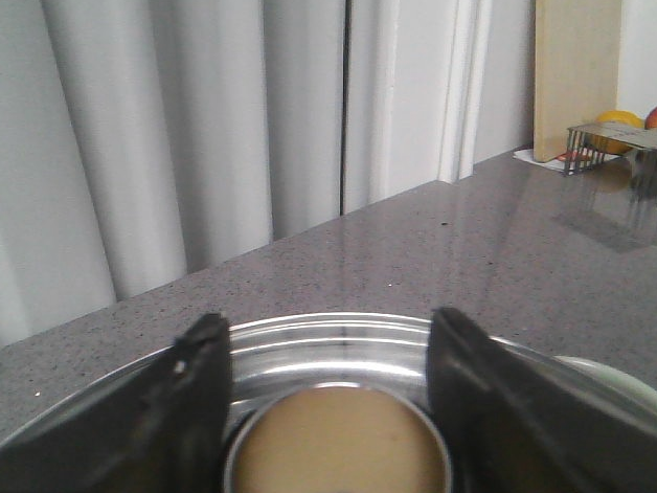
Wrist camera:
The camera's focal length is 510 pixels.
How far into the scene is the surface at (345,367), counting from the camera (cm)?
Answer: Approximately 21cm
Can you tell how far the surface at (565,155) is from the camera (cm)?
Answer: Approximately 89cm
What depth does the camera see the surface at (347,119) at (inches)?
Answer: Approximately 24in
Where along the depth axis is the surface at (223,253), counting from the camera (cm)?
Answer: Approximately 59cm
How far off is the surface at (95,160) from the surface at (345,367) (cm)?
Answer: Approximately 33cm
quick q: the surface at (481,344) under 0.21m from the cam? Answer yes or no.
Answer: Yes
